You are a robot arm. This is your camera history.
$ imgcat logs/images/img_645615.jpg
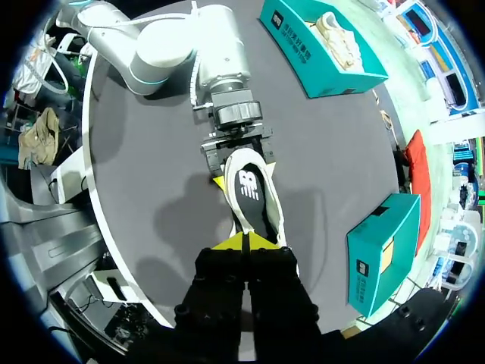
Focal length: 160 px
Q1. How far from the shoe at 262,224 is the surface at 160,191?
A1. about 22.8 centimetres

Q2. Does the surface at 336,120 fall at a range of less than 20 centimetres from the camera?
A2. no

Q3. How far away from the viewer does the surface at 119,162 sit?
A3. about 30.2 centimetres

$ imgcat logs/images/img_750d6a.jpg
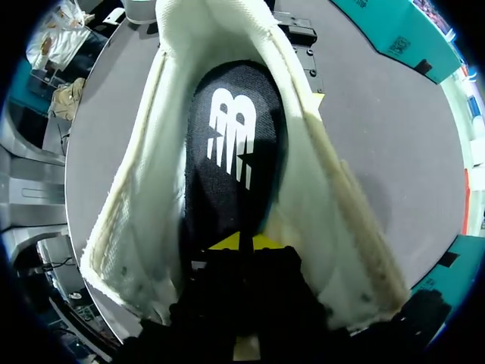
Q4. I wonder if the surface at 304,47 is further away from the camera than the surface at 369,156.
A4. no

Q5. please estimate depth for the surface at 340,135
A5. about 13.2 centimetres

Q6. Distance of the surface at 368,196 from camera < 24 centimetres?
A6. yes

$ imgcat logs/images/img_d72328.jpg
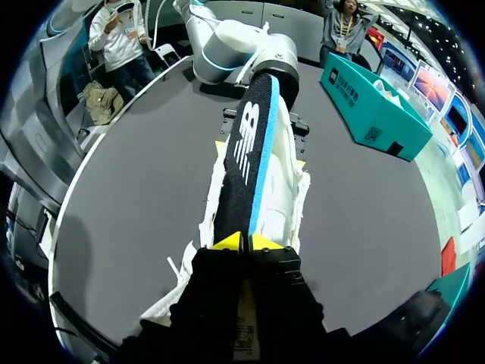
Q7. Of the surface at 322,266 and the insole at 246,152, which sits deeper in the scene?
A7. the surface at 322,266

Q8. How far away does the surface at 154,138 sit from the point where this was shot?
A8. about 27.8 centimetres

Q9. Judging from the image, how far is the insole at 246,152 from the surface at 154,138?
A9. about 23.6 centimetres

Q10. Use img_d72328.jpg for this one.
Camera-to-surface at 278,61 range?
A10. about 18.0 centimetres

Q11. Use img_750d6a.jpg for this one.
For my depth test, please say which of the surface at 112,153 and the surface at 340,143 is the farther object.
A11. the surface at 112,153

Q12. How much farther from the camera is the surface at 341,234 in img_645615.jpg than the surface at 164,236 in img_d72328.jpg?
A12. 20.2 centimetres

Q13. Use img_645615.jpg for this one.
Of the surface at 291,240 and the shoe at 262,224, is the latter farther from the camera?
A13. no

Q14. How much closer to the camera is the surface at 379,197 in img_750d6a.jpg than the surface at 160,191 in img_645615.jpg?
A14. 19.5 centimetres

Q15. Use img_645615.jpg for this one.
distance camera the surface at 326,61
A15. about 25.6 centimetres

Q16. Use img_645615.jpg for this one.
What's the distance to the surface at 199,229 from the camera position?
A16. about 32.7 centimetres

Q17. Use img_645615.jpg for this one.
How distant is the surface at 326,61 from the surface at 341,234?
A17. about 45.1 centimetres

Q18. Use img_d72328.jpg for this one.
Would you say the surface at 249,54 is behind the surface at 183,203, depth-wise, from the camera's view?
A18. yes

